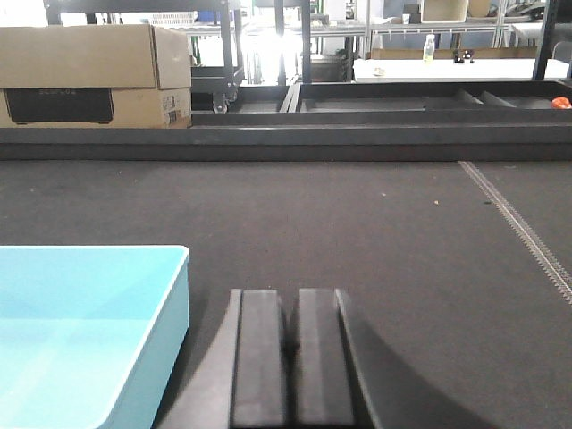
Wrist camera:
[request] From the camera, how far is the white desk @ (446, 67)? Use cm.
[reply] 212.7 cm
[request] how far is it the white desk @ (446, 67) to the surface at (486, 90)
Use cm.
[reply] 41.5 cm
[request] In this photo, does the surface at (43, 137) lie less than 50 cm from the point the shot was taken from?
[reply] no
